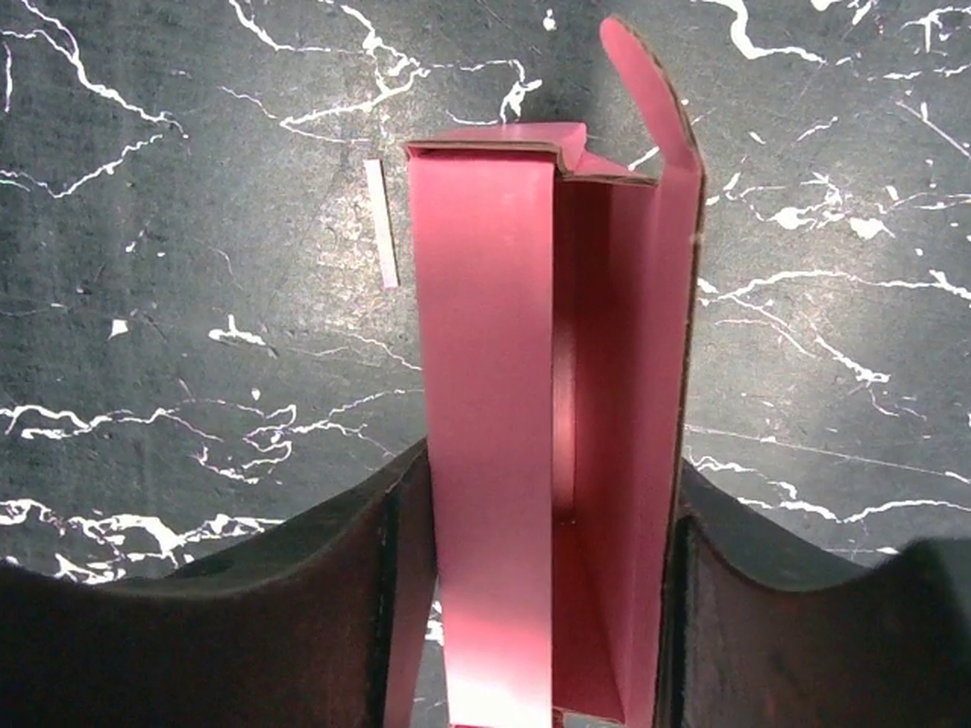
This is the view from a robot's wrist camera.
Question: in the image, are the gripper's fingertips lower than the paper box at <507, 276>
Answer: Yes.

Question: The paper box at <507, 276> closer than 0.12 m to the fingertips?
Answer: Yes.

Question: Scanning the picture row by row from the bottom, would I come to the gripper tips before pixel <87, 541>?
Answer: No.

